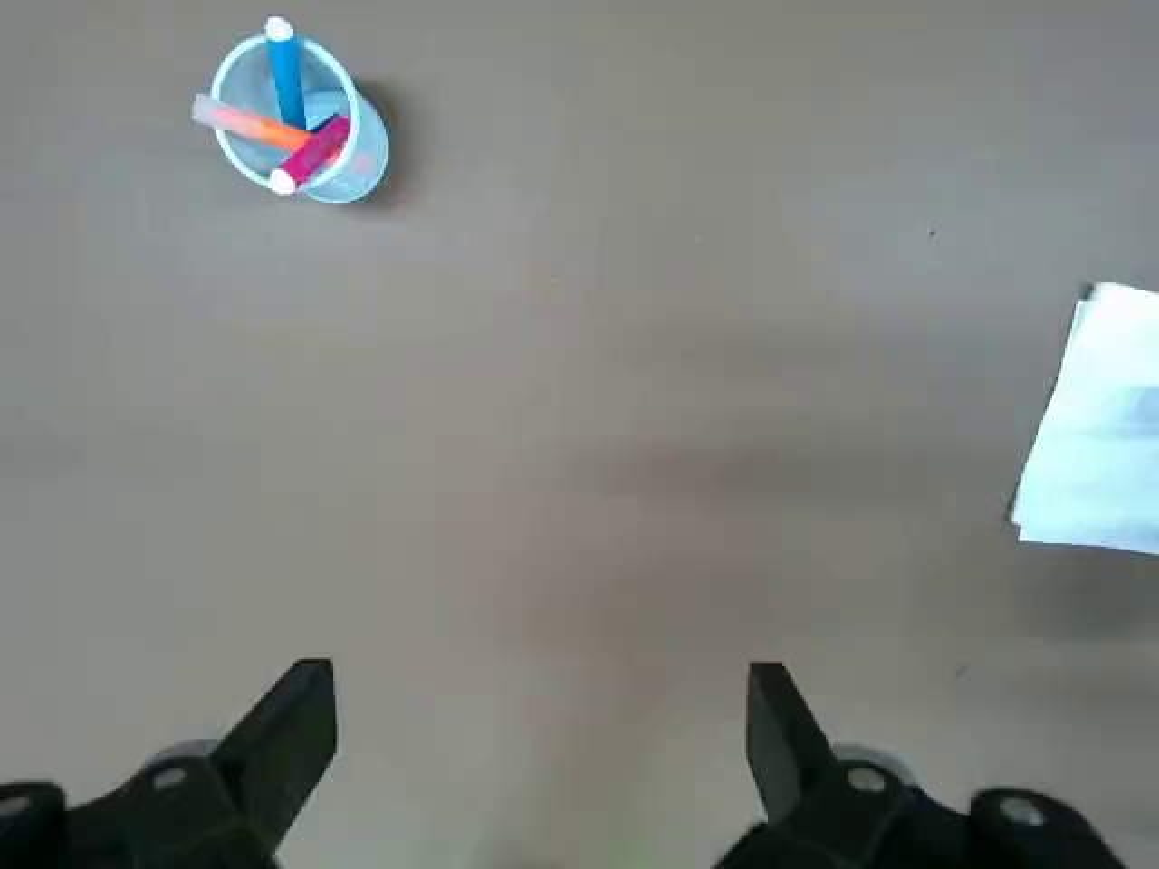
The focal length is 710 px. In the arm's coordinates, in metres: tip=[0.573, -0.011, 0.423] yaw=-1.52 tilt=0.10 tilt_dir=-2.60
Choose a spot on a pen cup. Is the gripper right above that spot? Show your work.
Pen cup: at (243, 80)
Where the gripper would land: (557, 397)
Offset right in the image ≈ -0.195 m
Offset up in the image ≈ 0.216 m
Image right, in the arm's axes = (cos(yaw), sin(yaw)) = (cos(-1.52), sin(-1.52)) = (0.051, -0.999)
Image up, in the arm's axes = (-sin(yaw), cos(yaw)) = (0.999, 0.051)
Move = offset right * image right + offset up * image up = -0.195 * (0.051, -0.999) + 0.216 * (0.999, 0.051) = (0.206, 0.206) m
Target = tip + move = (0.573, -0.011) + (0.206, 0.206) = (0.779, 0.195) m
Length of the move = sqrt(0.206^2 + 0.206^2) = 0.291 m
Lined up (within 0.02 m)? 0.291 >= 0.02, so no
